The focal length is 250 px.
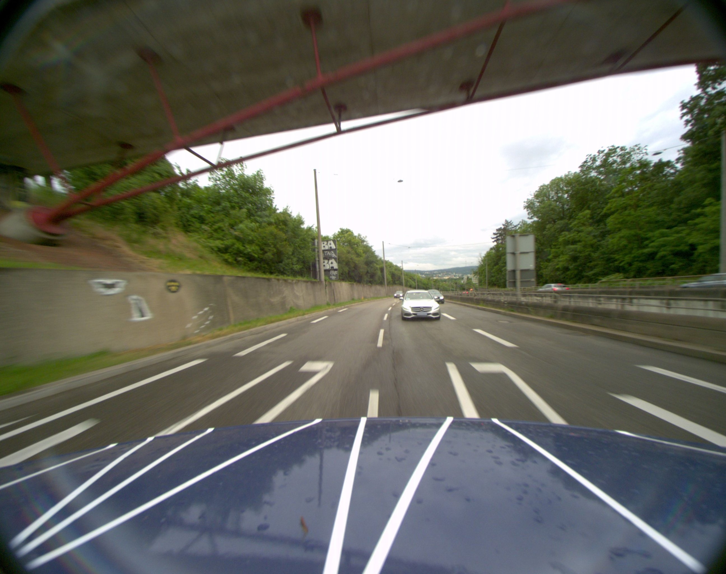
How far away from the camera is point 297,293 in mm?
16419

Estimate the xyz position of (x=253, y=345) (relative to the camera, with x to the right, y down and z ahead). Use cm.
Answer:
(-334, 170, 771)

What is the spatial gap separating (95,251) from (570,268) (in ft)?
166

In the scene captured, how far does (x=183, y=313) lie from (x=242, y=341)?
1.98 meters

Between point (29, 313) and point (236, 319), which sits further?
point (236, 319)

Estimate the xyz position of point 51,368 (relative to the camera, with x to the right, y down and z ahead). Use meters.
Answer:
(-6.02, 1.52, 4.90)

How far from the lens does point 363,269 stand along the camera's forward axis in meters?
38.5

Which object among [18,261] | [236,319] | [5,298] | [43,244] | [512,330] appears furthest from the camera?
[236,319]

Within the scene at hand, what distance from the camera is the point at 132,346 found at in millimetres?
6449

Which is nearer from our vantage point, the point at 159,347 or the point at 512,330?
the point at 159,347

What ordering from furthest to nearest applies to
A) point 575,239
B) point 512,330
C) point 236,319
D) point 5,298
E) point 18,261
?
point 575,239
point 236,319
point 512,330
point 18,261
point 5,298

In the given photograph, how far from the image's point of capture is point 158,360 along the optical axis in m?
5.96

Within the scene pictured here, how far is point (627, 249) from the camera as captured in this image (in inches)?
1137

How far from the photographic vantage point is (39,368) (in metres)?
4.77

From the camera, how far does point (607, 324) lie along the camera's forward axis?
794cm

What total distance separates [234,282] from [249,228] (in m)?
6.00

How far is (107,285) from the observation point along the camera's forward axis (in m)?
6.08

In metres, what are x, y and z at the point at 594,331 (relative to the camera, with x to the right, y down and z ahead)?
(7.54, 1.35, 8.36)

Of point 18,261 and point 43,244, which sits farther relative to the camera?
point 43,244

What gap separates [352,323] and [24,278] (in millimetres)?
9683

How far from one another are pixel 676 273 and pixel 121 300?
3953 centimetres

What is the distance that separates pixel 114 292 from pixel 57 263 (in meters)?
2.26

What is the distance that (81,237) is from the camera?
9.13 meters
